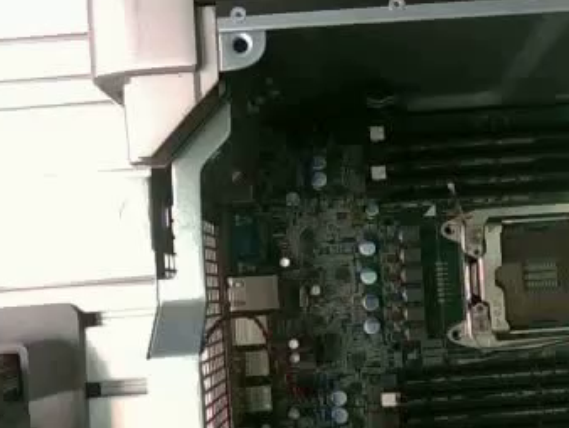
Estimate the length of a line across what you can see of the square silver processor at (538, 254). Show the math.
Physical span ≈ 7.3 cm
Opposite edges: (535, 206), (544, 344)
Span in pixels = √((544 - 535)² + (344 - 206)²) = 138 px
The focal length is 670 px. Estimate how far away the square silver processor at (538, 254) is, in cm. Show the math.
Distance = focal length · physical span / span in pixels = 670 · 7.3 / 138 = 35.4 cm
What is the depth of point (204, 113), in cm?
21.6
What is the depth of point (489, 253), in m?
0.351
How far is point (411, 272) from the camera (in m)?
0.348
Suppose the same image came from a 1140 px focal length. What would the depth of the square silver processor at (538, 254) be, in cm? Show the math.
Distance = focal length · physical span / span in pixels = 1140 · 7.3 / 138 = 60.3 cm
